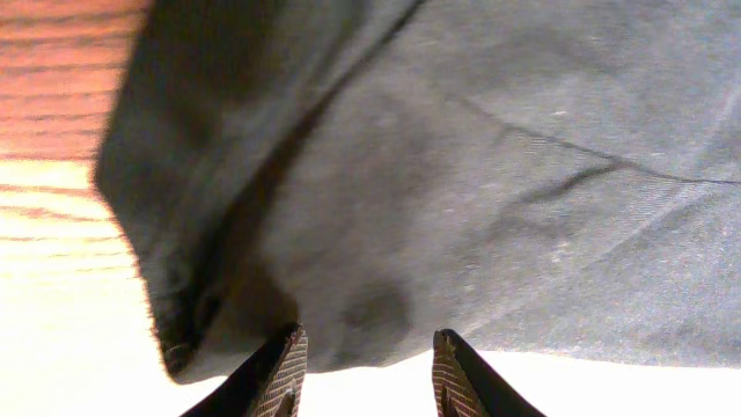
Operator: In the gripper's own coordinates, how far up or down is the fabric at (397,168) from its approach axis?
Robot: 3.7 cm up.
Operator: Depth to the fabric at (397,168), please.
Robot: Roughly 10.4 cm.
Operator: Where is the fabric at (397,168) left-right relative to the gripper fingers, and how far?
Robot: 0.8 cm to the right.
